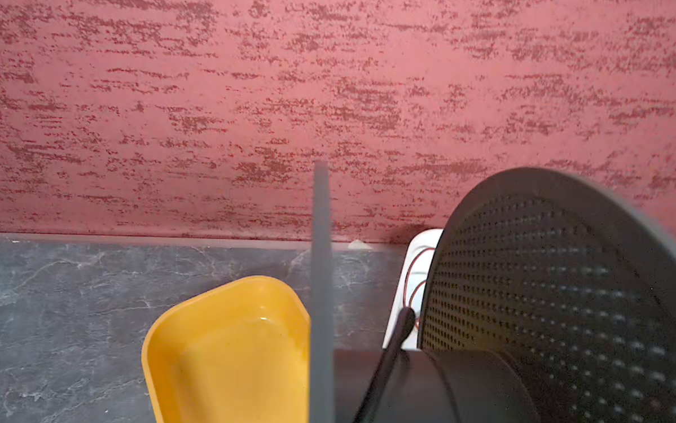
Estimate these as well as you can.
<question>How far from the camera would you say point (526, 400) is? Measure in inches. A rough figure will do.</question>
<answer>4 inches</answer>
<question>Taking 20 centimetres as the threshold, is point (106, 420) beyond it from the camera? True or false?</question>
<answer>True</answer>
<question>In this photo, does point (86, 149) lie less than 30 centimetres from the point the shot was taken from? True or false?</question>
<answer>False</answer>
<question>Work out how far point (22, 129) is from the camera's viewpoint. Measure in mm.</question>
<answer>434 millimetres</answer>
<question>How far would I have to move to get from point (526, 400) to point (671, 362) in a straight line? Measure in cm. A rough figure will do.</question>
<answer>4 centimetres</answer>
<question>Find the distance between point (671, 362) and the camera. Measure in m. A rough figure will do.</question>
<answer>0.07 metres</answer>
